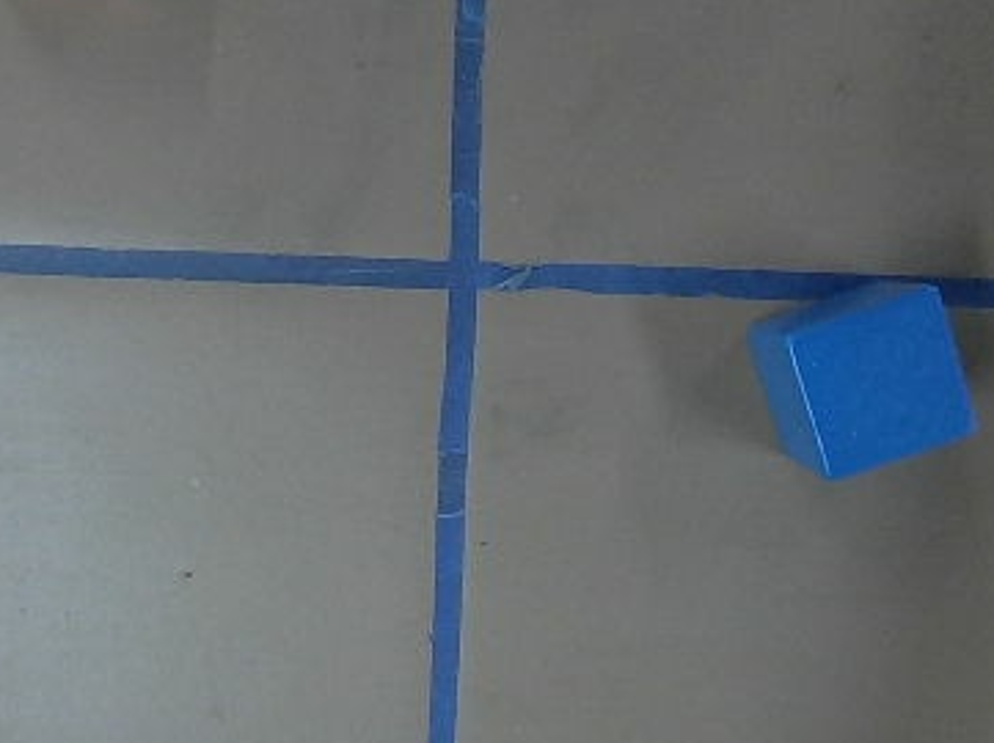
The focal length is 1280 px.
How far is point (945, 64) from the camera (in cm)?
42.5
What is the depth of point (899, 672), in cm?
46.2
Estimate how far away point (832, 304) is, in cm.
42.2
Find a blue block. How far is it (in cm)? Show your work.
Pixel: (860, 367)
Opposite edges: (772, 407), (956, 350)
Size in the image = √((956 − 772)² + (407 − 350)²) = 193 px
Real size ≈ 5.9 cm
Depth = focal length × real size / size in the image = 1280 × 5.9 / 193 = 39.1 cm
